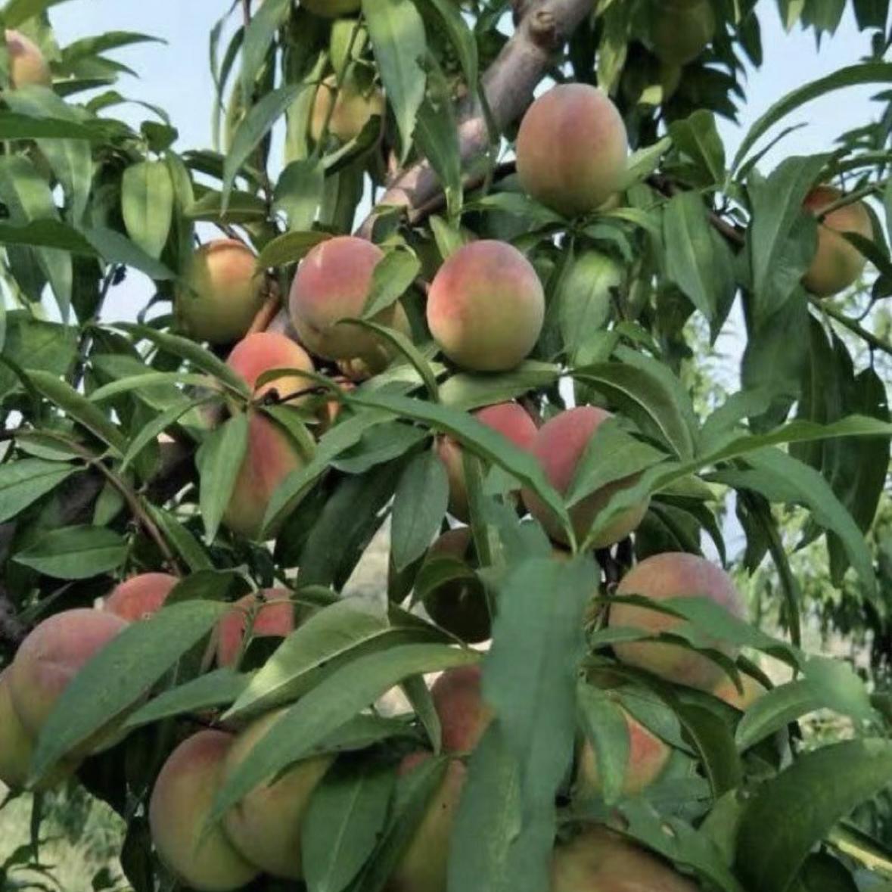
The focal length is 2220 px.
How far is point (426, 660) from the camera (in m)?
0.928
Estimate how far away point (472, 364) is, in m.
1.271
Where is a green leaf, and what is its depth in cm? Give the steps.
Position in the image: (332, 711)
Opposite edges: (212, 815), (442, 644)
Apparent span = √((442 - 212)² + (815 - 644)²) = 287 px
Physical span ≈ 11.6 cm
Depth = focal length · physical span / apparent span = 2220 · 11.6 / 287 = 89.7 cm
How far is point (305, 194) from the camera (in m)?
1.413
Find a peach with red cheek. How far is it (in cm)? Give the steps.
Position in the image: (654, 622)
Opposite edges: (672, 552), (673, 681)
Apparent span = √((673 - 672)² + (681 - 552)²) = 129 px
Physical span ≈ 6.3 cm
Depth = focal length · physical span / apparent span = 2220 · 6.3 / 129 = 108.4 cm
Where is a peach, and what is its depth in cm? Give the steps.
Position in the image: (271, 806)
Opposite edges: (271, 713), (275, 876)
Apparent span = √((275 - 271)² + (876 - 713)²) = 163 px
Physical span ≈ 7.3 cm
Depth = focal length · physical span / apparent span = 2220 · 7.3 / 163 = 99.4 cm
